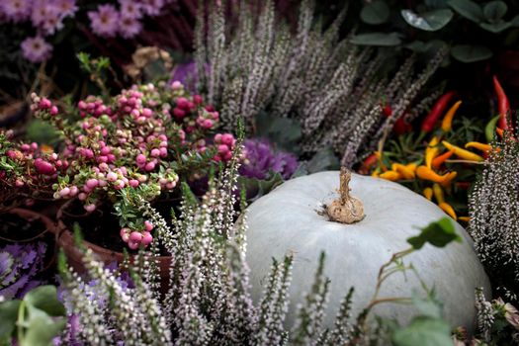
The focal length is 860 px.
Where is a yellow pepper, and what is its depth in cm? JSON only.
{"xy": [463, 152], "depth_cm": 105.0}
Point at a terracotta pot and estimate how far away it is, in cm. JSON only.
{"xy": [98, 250], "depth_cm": 98.3}
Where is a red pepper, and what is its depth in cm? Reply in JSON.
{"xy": [501, 105], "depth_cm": 110.5}
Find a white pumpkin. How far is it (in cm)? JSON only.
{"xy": [360, 246], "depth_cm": 87.2}
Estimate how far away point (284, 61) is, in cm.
119.5
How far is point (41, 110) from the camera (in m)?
1.015
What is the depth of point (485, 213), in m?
0.928
